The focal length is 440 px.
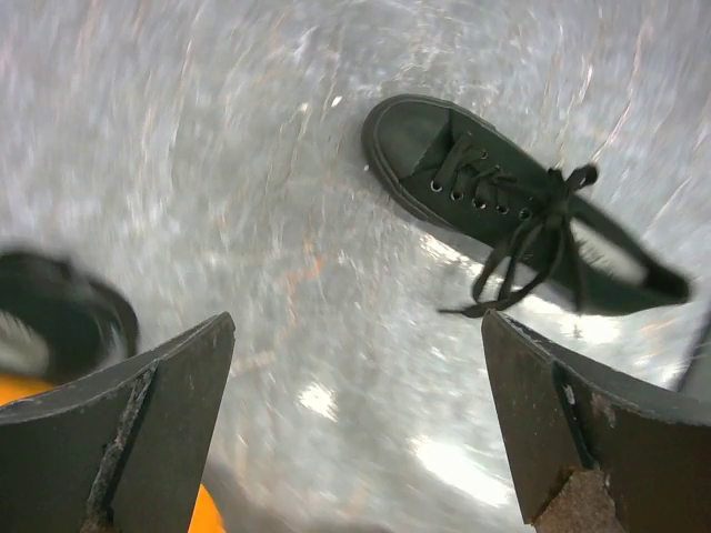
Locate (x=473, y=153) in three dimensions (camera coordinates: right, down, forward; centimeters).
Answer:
(8.0, -8.2, 31.1)

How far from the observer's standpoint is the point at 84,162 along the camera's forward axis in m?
0.345

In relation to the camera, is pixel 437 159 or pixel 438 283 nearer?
pixel 437 159

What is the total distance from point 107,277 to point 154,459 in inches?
11.52

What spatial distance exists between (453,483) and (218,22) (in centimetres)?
41.9

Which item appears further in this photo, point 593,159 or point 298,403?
point 593,159

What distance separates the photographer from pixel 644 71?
37.0 cm

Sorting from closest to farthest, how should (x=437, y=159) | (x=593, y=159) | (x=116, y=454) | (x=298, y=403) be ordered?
1. (x=116, y=454)
2. (x=437, y=159)
3. (x=298, y=403)
4. (x=593, y=159)

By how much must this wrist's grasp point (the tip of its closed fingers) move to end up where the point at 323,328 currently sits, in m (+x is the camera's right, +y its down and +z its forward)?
(-0.028, 0.029, 0.193)

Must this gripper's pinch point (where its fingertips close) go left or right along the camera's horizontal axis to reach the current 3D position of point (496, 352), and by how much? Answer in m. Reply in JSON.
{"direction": "right", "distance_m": 0.044}

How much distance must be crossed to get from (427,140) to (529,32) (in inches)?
6.27

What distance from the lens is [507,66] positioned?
0.366m

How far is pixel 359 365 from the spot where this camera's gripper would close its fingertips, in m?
0.200

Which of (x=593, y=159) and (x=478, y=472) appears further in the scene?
(x=593, y=159)

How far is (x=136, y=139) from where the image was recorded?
0.349 m

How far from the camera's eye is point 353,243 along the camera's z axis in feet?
1.144

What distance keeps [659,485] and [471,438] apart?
0.981 ft

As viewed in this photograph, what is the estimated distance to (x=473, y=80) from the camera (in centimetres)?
36.4

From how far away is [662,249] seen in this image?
0.357 metres

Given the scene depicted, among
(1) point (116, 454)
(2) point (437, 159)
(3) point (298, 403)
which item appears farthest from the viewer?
(3) point (298, 403)

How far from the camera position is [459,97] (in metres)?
0.362

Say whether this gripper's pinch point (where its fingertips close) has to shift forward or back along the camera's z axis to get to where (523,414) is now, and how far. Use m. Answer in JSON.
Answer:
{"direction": "back", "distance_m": 0.036}

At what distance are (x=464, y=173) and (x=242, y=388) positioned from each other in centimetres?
23.2

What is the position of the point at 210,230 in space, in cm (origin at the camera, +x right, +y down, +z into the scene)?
(-12.0, -3.0, 34.5)

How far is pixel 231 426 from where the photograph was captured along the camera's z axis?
1.095ft

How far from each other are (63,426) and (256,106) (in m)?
0.332

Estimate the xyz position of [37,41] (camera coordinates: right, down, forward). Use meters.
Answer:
(-0.264, -0.185, 0.351)
